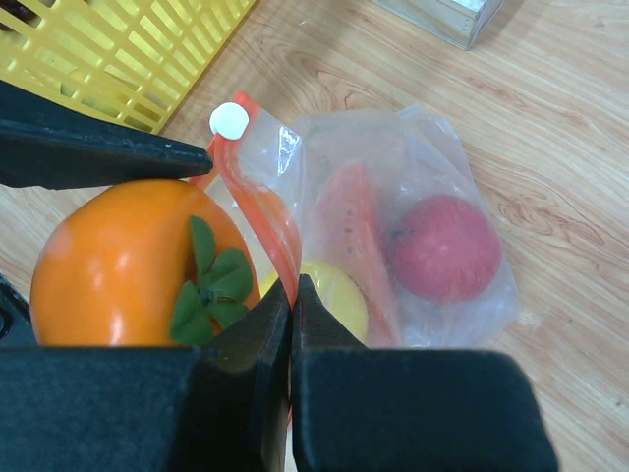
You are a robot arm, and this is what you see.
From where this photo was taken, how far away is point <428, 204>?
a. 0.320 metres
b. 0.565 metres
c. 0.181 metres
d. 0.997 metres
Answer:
a
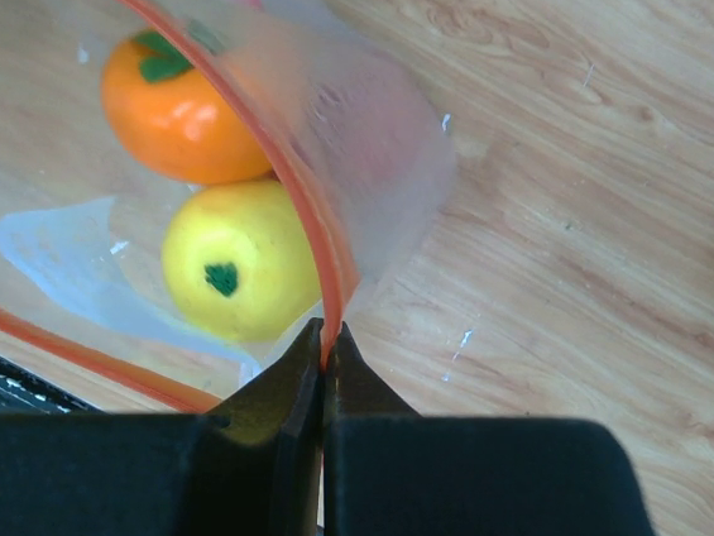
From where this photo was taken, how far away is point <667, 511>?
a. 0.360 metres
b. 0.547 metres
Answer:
a
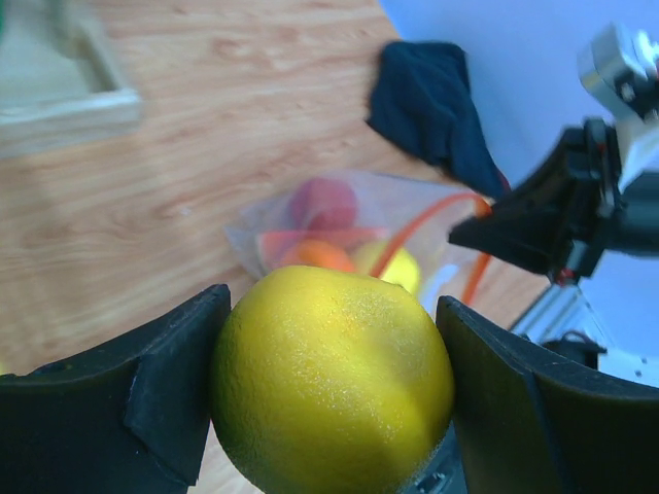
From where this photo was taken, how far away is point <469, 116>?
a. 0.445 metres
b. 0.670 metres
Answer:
b
